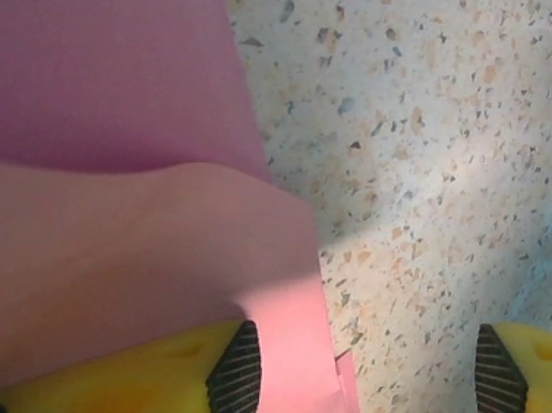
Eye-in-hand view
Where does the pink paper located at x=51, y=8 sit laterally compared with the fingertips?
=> 3.5 cm to the left.
